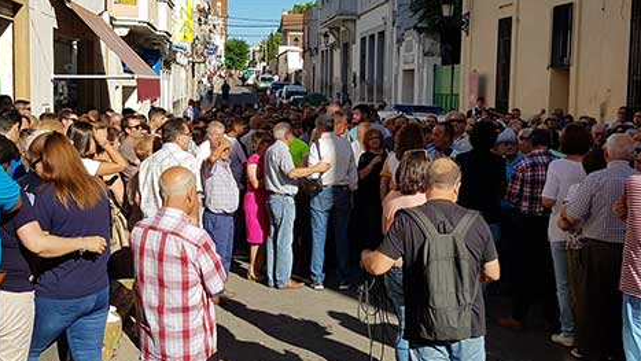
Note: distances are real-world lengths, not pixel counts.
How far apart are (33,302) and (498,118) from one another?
33.1ft

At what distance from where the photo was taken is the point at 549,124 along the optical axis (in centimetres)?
1119

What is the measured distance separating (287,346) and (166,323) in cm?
296

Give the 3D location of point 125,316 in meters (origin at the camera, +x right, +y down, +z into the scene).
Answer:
(-1.65, 1.15, 6.99)

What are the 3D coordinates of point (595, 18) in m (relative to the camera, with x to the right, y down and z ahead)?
(5.03, -2.96, 14.61)

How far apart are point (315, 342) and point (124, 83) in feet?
55.0

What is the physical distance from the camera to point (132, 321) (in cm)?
735

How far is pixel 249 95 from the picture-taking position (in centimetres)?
4986

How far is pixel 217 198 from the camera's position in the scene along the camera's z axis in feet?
27.2

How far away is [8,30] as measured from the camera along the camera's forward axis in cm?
1240

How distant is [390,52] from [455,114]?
20193 mm

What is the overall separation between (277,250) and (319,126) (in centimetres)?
143

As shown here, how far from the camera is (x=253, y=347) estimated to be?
6.91 metres

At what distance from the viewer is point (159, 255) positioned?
4.09 m

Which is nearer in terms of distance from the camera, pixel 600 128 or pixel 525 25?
pixel 600 128

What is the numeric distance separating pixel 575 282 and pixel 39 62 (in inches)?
402

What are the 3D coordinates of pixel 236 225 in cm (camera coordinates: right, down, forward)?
(-113, 61, 1108)

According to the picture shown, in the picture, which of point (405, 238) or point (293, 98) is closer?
point (405, 238)

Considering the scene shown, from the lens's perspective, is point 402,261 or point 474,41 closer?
point 402,261

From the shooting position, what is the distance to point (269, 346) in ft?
22.8

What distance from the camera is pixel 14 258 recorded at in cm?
431

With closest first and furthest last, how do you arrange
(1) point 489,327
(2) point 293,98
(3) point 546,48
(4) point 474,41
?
(1) point 489,327
(3) point 546,48
(4) point 474,41
(2) point 293,98

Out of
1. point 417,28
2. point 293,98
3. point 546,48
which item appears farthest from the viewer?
point 293,98
